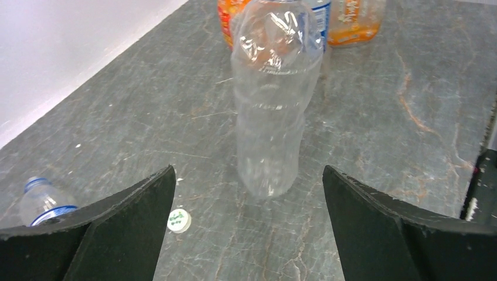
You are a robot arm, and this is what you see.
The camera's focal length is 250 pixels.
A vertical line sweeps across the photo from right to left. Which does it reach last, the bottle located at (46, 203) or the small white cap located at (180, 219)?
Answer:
the bottle
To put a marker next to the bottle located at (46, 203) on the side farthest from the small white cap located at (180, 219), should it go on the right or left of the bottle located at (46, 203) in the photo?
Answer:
left
